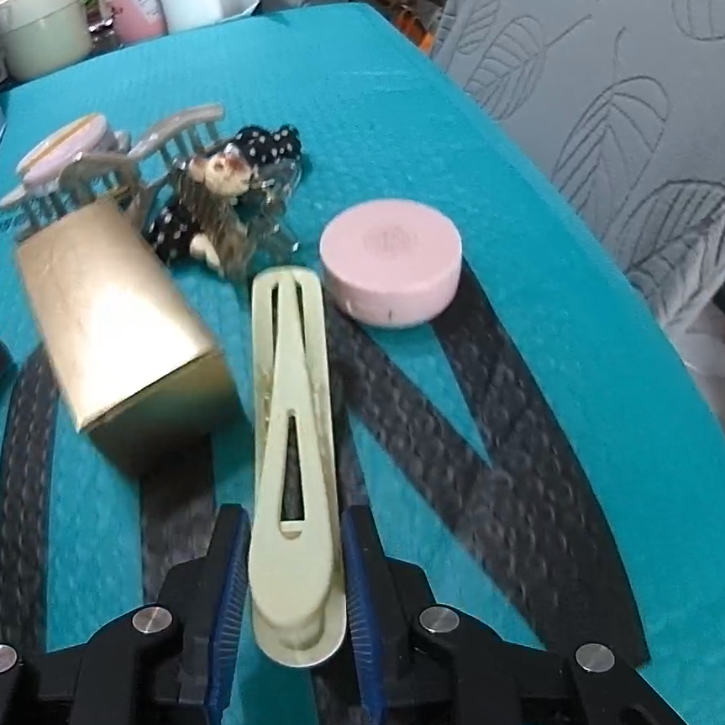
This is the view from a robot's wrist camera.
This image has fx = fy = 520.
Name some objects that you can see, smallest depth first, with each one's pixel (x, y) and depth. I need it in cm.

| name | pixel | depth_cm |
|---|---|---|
| gold box | [135, 368] | 13.4 |
| pink round container | [388, 263] | 16.7 |
| pink round container | [44, 164] | 20.2 |
| black polka dot scrunchie | [170, 235] | 20.5 |
| black polka dot scrunchie | [260, 146] | 22.4 |

